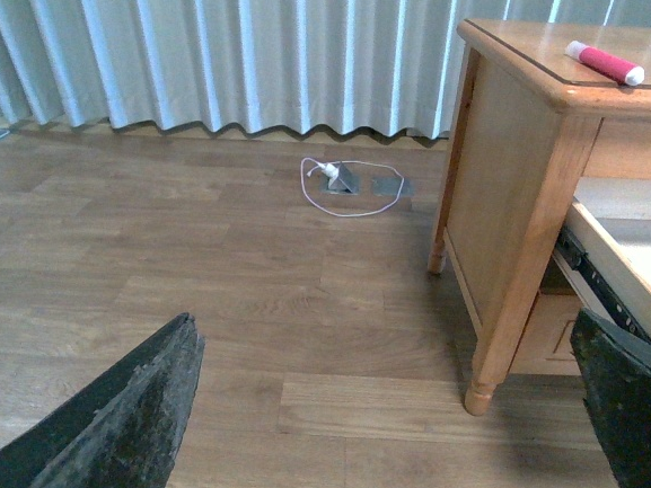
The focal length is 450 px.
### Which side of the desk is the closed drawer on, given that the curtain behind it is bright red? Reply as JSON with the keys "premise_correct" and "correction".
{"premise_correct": false, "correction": "The curtain is pale blue-white, not bright red."}

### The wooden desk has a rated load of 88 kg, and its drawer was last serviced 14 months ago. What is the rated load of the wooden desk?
88 kg

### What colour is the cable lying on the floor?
White

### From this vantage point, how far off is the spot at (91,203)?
1.085 meters

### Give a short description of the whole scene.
A wooden desk with an open drawer stands on the right of a room with a wood-look floor, and a pink and white cylindrical item rests on its top. A pale pleated curtain hangs across the back, and a cable lies on the floor near a floor outlet. Dark gripper fingers show at the lower left and lower right.

